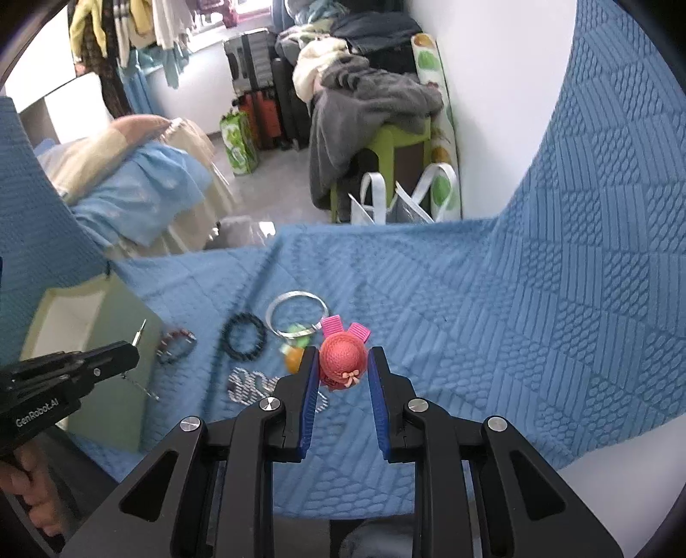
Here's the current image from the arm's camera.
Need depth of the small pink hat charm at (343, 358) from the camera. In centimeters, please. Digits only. 12
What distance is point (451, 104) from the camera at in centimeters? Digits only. 65
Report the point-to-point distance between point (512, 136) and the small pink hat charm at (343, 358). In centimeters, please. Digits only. 56
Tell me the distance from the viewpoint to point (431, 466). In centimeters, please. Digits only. 5
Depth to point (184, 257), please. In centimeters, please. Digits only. 37
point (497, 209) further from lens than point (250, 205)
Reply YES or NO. NO
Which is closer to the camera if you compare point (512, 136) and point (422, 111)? point (512, 136)
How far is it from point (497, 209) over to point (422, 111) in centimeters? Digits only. 29
